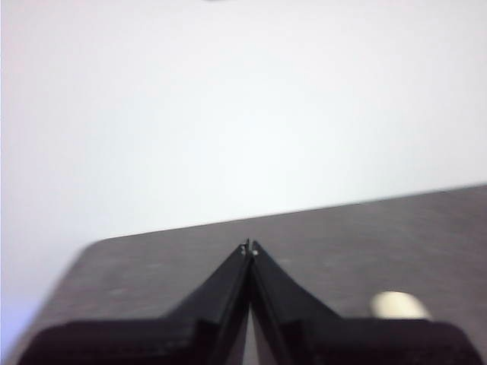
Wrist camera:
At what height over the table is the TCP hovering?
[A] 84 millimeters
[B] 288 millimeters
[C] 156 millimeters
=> B
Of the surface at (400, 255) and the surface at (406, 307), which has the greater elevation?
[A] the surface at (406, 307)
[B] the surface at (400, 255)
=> A
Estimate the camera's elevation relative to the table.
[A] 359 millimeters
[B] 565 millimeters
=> A
